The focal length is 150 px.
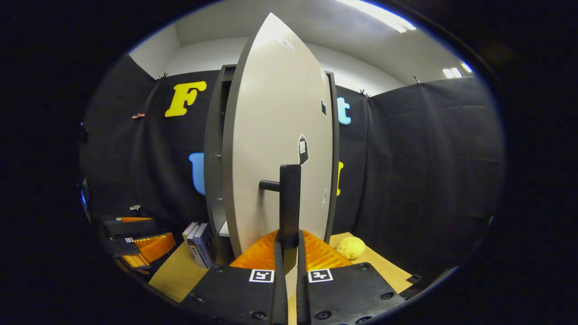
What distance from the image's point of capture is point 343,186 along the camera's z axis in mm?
1001

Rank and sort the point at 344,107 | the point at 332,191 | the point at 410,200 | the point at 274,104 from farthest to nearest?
1. the point at 344,107
2. the point at 410,200
3. the point at 332,191
4. the point at 274,104

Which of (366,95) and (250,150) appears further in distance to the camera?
(366,95)

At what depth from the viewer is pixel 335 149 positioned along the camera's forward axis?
1.240 ft

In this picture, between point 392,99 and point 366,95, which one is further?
point 366,95

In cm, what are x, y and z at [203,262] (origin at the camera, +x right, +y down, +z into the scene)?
(-36.6, 46.7, 39.5)

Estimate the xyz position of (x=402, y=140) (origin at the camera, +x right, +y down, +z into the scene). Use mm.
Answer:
(778, -201, 770)

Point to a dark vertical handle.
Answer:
(289, 203)

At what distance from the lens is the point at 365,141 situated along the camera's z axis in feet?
3.420

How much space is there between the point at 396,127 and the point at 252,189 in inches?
43.87

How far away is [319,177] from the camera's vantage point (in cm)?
29.1

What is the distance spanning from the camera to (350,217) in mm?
1023

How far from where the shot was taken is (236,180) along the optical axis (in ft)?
0.347

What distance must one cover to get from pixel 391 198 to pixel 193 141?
4.394 ft

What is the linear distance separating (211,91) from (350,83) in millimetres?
1152

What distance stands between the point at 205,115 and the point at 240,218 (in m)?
0.844

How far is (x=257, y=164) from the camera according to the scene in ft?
0.417

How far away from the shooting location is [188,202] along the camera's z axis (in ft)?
2.239
